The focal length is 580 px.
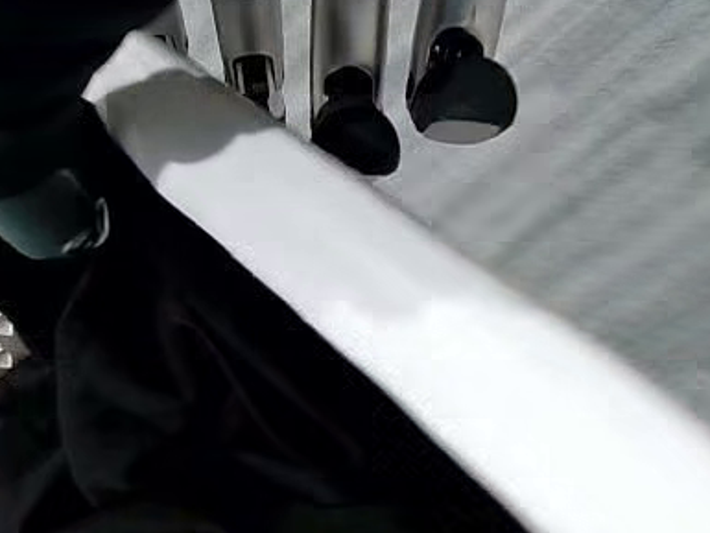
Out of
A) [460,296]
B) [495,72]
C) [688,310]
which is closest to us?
[460,296]

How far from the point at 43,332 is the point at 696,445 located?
0.112 m

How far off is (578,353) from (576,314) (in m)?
0.679

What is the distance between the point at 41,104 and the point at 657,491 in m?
0.081

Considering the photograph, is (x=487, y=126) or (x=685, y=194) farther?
(x=685, y=194)

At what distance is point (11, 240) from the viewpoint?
0.084 m

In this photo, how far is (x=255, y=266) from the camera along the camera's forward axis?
0.085 metres

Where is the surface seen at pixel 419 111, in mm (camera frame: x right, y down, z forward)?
(13, -32, 121)

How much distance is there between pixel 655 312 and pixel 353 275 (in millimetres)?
669

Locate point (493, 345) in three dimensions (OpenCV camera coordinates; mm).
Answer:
(17, 10, 77)

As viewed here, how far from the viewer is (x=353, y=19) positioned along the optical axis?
4.79 inches

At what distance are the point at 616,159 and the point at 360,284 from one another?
721mm

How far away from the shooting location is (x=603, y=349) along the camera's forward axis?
77 mm

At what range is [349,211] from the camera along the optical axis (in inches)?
3.33

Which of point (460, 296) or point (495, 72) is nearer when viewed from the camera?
point (460, 296)

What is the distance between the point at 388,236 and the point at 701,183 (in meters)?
0.695

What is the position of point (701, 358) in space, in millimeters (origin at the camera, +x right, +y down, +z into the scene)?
(345, 91, 637)

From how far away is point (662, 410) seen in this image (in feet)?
0.239

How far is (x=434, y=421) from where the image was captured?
77 mm

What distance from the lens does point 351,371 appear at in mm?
98

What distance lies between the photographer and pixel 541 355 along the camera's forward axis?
7.6 centimetres

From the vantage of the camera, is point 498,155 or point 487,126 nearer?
point 487,126

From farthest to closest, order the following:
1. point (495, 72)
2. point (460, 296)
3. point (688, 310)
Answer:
1. point (688, 310)
2. point (495, 72)
3. point (460, 296)
